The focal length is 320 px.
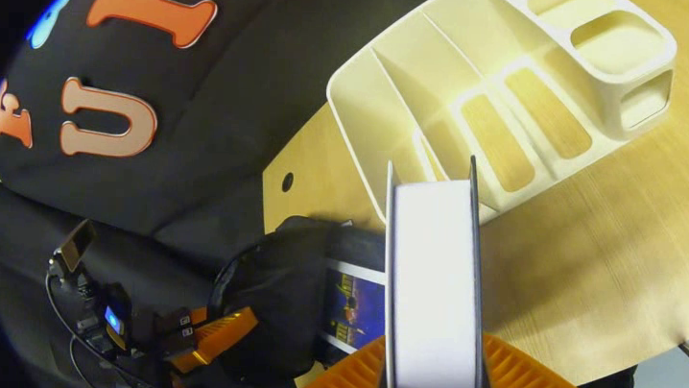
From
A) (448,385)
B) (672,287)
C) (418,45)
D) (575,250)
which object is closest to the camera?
(448,385)

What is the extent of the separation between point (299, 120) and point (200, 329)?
636mm

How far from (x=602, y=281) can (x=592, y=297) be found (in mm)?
22

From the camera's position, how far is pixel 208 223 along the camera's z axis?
1.018m

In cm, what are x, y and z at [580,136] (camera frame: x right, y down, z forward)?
(26.4, -8.2, 27.2)

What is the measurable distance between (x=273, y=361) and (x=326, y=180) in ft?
1.359

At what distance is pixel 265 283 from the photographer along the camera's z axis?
1.222 ft

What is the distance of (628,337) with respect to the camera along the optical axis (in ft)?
0.572

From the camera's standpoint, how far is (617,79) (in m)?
0.152

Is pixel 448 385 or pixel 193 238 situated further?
pixel 193 238

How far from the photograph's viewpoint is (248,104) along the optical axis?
67.6cm

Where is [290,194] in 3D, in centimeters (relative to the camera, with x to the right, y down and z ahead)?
(-13.6, 0.0, 75.7)

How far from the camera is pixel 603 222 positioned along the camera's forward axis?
0.780 feet

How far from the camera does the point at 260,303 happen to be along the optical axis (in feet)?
1.178

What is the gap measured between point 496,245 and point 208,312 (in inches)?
13.94

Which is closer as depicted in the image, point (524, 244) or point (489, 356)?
point (489, 356)

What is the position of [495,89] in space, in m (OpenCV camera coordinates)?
(0.212, -0.180, 0.390)

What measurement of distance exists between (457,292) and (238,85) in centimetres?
65.9

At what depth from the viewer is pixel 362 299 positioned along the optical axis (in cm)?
43.0

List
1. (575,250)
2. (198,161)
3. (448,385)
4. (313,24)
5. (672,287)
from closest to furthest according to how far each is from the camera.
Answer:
(448,385) → (672,287) → (575,250) → (313,24) → (198,161)

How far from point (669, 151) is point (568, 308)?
0.767 ft

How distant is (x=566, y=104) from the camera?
29.0cm

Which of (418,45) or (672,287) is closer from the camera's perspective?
(672,287)
